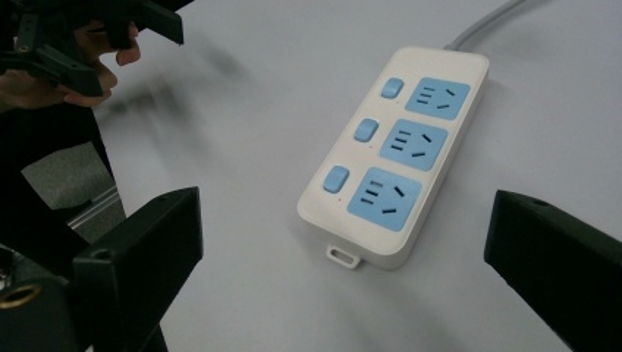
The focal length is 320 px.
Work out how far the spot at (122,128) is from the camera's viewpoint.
352mm
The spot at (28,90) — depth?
292mm
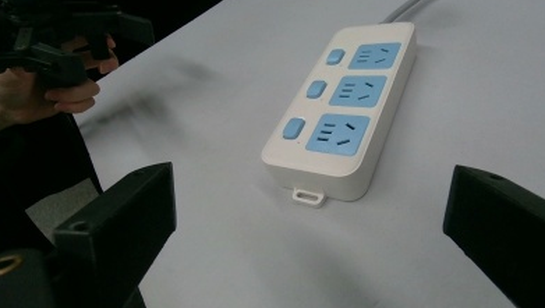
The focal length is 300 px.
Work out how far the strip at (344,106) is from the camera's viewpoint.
208mm
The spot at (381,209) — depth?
181mm
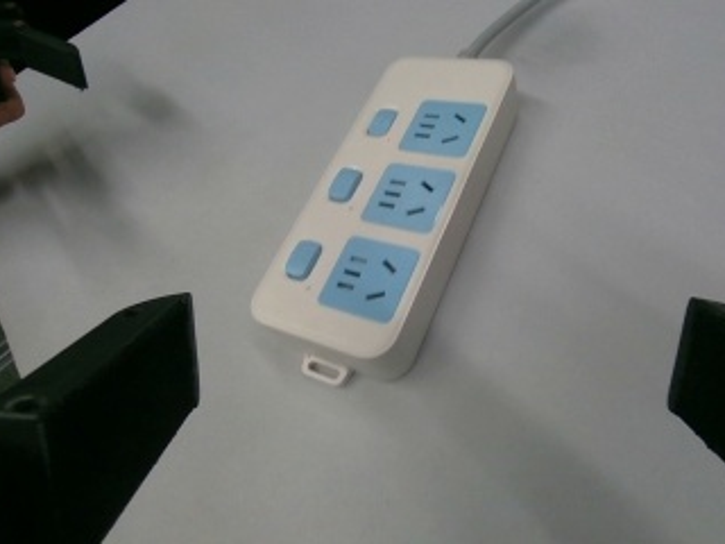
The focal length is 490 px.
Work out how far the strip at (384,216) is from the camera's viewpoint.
213mm
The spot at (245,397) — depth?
224mm
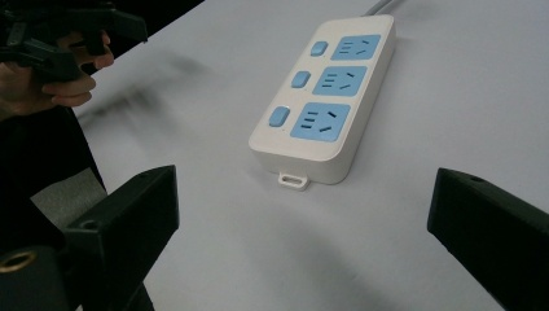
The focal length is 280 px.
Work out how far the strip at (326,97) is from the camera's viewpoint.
205mm
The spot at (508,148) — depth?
166mm
